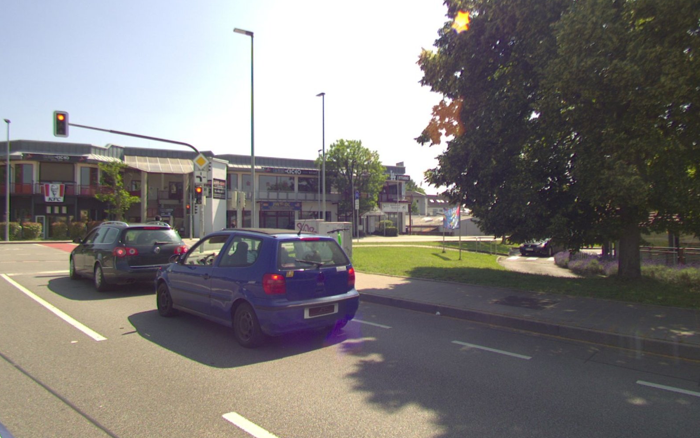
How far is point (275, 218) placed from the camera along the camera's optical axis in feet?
167

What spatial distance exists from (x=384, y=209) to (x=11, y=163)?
128ft

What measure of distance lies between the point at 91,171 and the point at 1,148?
770cm

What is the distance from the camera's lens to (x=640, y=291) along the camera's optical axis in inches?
324

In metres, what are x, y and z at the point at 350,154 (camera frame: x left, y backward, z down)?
(-0.06, -49.15, -7.04)

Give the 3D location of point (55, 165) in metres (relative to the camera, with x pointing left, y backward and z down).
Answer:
(27.37, -40.47, -4.79)

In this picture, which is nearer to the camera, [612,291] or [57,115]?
[612,291]

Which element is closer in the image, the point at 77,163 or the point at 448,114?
the point at 448,114

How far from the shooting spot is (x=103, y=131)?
19190 millimetres

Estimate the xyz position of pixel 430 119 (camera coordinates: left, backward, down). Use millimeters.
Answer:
(-2057, -11213, -2456)

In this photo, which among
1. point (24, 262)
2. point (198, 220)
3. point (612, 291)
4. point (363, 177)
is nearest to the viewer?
point (612, 291)

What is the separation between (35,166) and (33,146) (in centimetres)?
172

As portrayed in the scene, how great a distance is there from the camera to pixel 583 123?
313 inches

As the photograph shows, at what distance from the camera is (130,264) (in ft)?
29.3

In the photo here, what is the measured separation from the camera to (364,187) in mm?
50850

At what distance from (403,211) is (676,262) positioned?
40609mm

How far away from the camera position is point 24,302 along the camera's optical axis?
8068mm

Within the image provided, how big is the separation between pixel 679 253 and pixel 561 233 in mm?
8533

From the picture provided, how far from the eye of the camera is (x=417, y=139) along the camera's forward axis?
11.3m

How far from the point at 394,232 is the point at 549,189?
136ft

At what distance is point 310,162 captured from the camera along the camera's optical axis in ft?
174

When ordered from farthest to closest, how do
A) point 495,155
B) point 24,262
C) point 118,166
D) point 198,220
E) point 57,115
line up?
point 198,220 → point 118,166 → point 57,115 → point 24,262 → point 495,155
